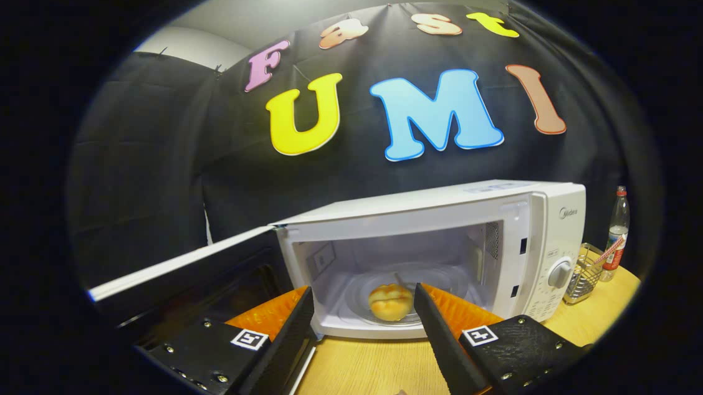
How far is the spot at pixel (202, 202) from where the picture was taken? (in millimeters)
780mm.

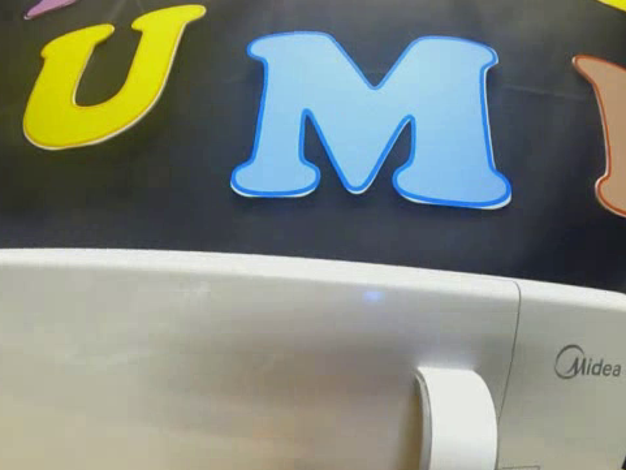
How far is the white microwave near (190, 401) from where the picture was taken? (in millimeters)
116mm.

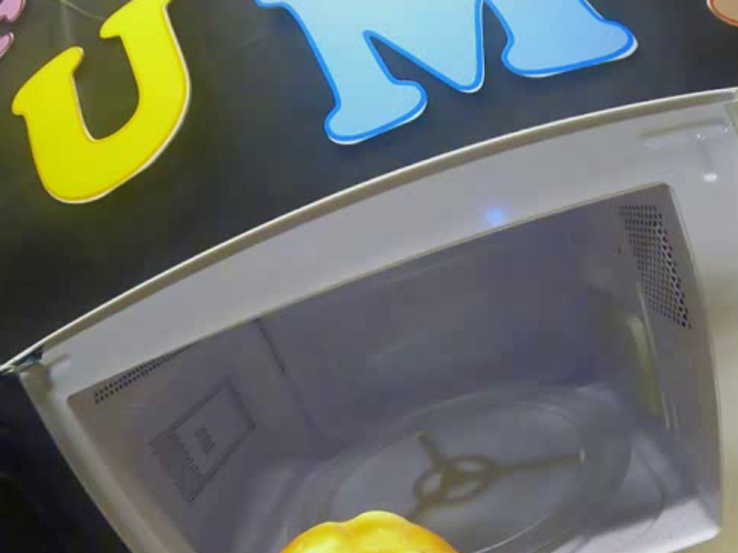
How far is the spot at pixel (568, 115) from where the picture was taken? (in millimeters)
434mm.

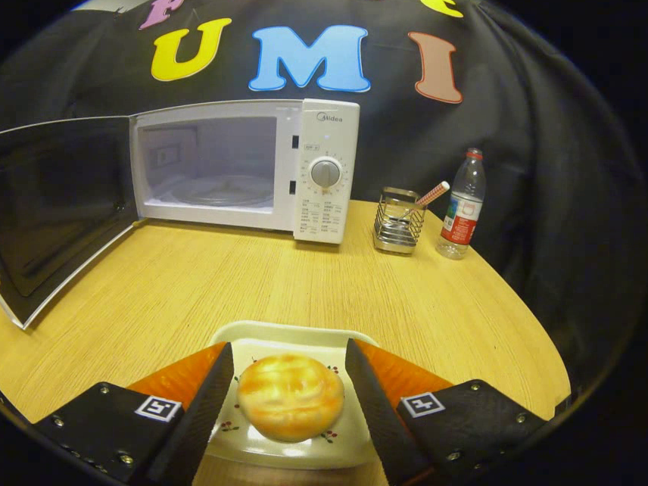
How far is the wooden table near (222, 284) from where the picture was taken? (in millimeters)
282mm.

